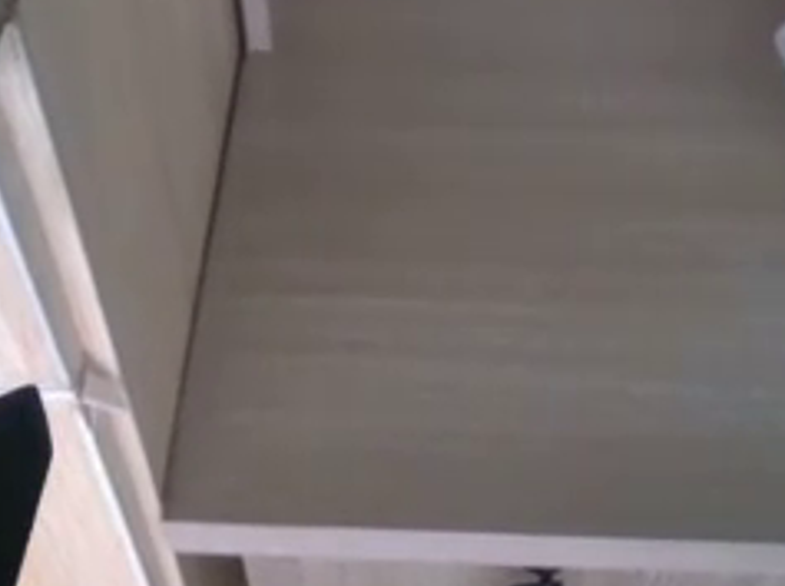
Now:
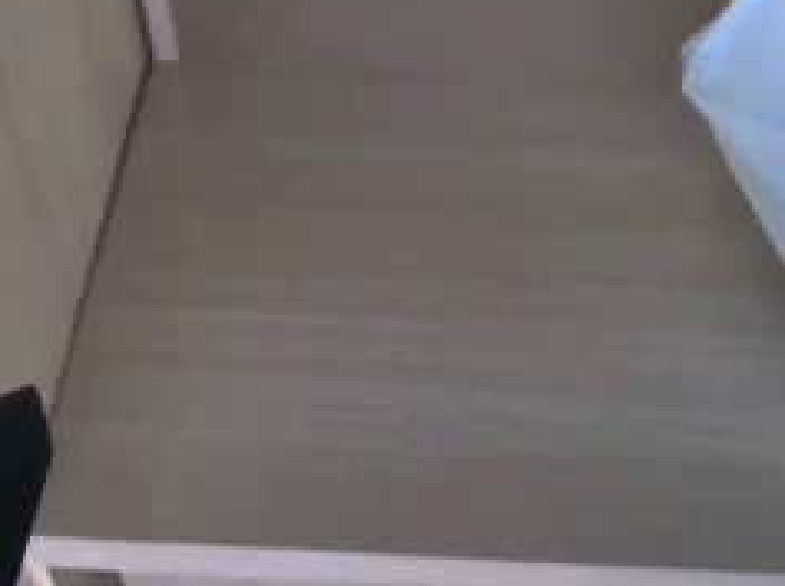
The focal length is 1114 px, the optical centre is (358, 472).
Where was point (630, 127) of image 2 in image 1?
[723, 113]
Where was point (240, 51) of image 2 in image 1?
[331, 42]
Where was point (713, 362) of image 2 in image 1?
out of view
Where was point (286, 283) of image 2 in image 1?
[399, 269]
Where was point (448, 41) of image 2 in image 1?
[536, 30]
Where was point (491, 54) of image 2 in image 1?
[579, 43]
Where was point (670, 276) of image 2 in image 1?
[776, 259]
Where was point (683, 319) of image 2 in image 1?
out of view
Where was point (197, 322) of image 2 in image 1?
[314, 309]
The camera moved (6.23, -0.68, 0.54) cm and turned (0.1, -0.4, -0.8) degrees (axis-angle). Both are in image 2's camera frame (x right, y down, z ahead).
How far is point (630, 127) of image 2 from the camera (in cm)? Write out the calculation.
In image 1: (723, 113)
Lens distortion: small
Without the rotation = (723, 113) rotated by (-0.1, 0.4, 0.8) degrees = (736, 120)
Disparity in x = 736 − 630 = 106 px
Pixels from centre = 736 − 358 = 378 px
Depth = (focal length × move right − pixels from centre × move ahead) / disparity = (1114 × 6.23 − 378 × 0.54) / 106 = (6940.22 − 204.12) / 106 = 6736.1 / 106 = 63.5 cm
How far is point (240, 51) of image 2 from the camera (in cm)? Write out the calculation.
In image 1: (331, 42)
Lens distortion: small
Without the rotation = (331, 42) rotated by (-0.1, 0.4, 0.8) degrees = (345, 44)
Disparity in x = 345 − 240 = 105 px
Pixels from centre = 345 − 358 = -13 px
Depth = (focal length × move right − pixels from centre × move ahead) / disparity = (1114 × 6.23 − (-13) × 0.54) / 105 = (6940.22 − (-7.02)) / 105 = 6947.24 / 105 = 66.2 cm
